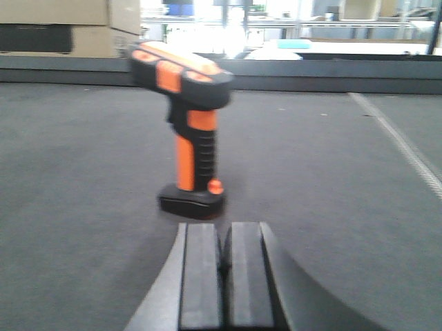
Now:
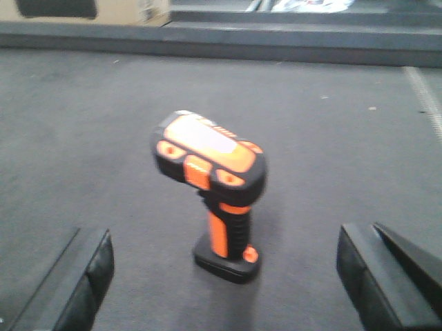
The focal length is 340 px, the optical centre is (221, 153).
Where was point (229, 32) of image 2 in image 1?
hidden
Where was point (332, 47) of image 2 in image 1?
[286, 78]
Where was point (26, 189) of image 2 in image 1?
out of view
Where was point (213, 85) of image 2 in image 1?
hidden
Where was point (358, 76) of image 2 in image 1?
[311, 100]
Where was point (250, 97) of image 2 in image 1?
hidden
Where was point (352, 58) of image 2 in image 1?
[304, 88]
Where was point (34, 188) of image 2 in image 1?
out of view
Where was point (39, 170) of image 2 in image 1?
out of view
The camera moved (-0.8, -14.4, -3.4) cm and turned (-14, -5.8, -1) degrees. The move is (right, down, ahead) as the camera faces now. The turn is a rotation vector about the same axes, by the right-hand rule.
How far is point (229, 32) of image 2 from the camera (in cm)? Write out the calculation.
Same point in image 1: hidden, so can't triangulate
Estimated depth ≈ 85.5 cm
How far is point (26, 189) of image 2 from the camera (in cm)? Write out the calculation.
Same point in image 1: out of view, so can't triangulate
Estimated depth ≈ 52.7 cm
